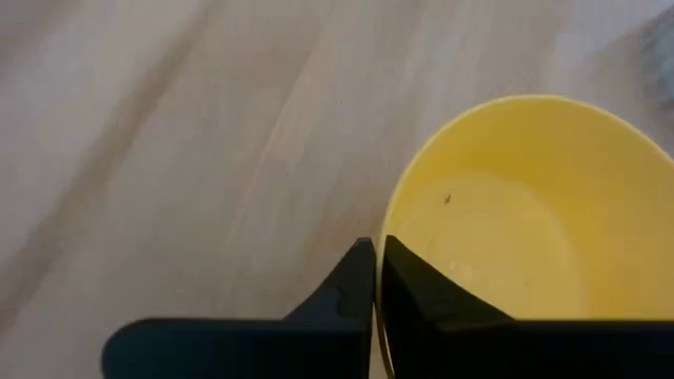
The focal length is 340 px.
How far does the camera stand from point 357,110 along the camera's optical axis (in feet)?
0.553

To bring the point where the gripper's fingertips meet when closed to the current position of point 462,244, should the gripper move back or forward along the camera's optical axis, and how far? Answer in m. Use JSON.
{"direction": "forward", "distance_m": 0.029}

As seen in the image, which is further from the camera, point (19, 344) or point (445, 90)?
point (445, 90)

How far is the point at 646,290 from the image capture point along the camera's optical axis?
126mm

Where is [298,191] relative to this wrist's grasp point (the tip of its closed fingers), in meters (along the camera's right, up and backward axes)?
(-0.028, 0.019, -0.039)

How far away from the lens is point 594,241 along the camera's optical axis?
0.138 metres

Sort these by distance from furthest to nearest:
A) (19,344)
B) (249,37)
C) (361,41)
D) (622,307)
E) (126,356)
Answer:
(361,41) > (249,37) > (622,307) > (19,344) > (126,356)

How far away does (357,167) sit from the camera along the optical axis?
16.0 centimetres

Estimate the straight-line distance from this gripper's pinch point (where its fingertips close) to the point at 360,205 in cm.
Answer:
4.8

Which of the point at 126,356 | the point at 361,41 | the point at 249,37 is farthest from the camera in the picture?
the point at 361,41

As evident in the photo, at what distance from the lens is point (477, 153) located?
0.133 meters

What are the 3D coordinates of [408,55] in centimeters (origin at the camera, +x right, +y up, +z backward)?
(3.8, 7.6, -18.8)

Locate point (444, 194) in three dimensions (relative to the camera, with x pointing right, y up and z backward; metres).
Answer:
(0.042, -0.001, -0.137)

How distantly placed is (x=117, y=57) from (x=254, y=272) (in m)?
0.104

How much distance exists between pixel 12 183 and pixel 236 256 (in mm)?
79

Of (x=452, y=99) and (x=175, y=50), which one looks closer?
(x=175, y=50)

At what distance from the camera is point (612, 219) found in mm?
133

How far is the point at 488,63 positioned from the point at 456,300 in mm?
187

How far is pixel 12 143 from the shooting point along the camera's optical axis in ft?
0.389

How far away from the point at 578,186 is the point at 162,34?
0.610ft

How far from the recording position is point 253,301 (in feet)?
0.427

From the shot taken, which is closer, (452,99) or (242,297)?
(242,297)

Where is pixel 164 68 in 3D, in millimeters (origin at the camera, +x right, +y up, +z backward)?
(-74, 52, -143)

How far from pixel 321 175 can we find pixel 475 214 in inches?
2.65

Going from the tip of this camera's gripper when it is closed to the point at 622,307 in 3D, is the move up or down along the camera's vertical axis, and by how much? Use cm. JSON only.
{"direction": "down", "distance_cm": 2.6}

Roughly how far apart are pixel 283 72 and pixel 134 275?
0.106 metres

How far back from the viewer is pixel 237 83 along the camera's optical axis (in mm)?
152
